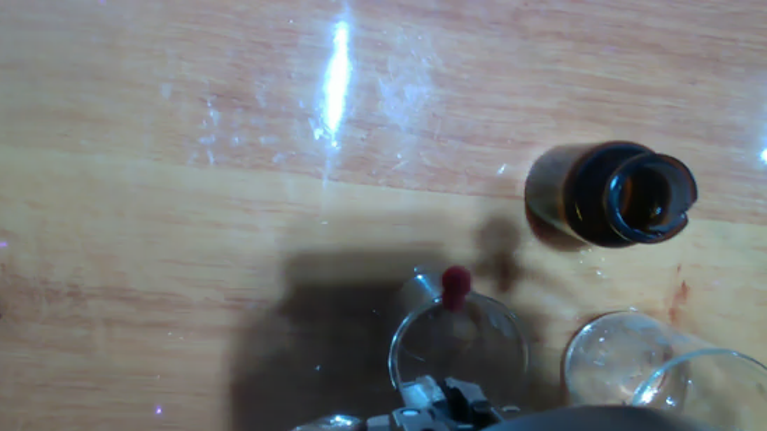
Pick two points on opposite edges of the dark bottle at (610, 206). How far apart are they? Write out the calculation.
Real span ~ 5.3 cm
Edge pixels: (610, 142), (610, 246)
Span in pixels = 246 - 142 = 104 px
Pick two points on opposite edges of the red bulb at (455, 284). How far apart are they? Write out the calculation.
Real span ~ 2.9 cm
Edge pixels: (455, 266), (455, 311)
Span in pixels = 311 - 266 = 45 px
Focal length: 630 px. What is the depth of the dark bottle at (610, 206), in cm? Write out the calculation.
Distance = focal length * real span / span in pixels = 630 * 5.3 / 104 = 32.1 cm
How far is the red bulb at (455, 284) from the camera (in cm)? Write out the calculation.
Distance = focal length * real span / span in pixels = 630 * 2.9 / 45 = 40.6 cm
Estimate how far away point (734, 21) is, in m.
0.38
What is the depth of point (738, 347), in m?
0.41
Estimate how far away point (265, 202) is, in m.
0.40
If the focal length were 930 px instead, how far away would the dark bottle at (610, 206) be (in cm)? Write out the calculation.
Distance = focal length * real span / span in pixels = 930 * 5.3 / 104 = 47.4 cm
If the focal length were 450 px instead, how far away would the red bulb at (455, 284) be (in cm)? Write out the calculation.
Distance = focal length * real span / span in pixels = 450 * 2.9 / 45 = 29.0 cm
